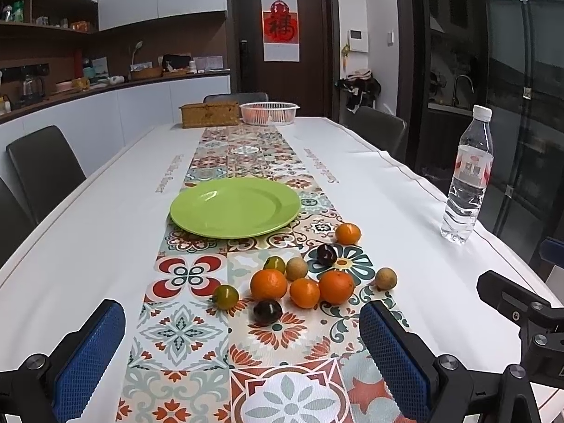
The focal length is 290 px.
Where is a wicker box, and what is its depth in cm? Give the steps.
Position in the image: (212, 114)
Edge pixels: (181, 116), (238, 113)
Apparent size = √((238 − 181)² + (116 − 113)²) = 57 px
Physical size ≈ 24.8 cm
Depth = focal length × physical size ÷ apparent size = 290 × 24.8 ÷ 57 = 126.2 cm
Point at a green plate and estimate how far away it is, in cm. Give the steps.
Position in the image: (225, 208)
Edge pixels: (170, 211), (300, 205)
Apparent size = √((300 − 170)² + (211 − 205)²) = 130 px
Physical size ≈ 21.4 cm
Depth = focal length × physical size ÷ apparent size = 290 × 21.4 ÷ 130 = 47.7 cm
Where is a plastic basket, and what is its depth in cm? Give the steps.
Position in the image: (256, 114)
Edge pixels: (241, 113), (295, 113)
Apparent size = 295 − 241 = 54 px
Physical size ≈ 23.5 cm
Depth = focal length × physical size ÷ apparent size = 290 × 23.5 ÷ 54 = 126.2 cm
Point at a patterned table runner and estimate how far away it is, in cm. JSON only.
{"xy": [238, 413], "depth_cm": 19.2}
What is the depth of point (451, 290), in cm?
28.6
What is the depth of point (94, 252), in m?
0.400
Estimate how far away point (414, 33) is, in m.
1.431
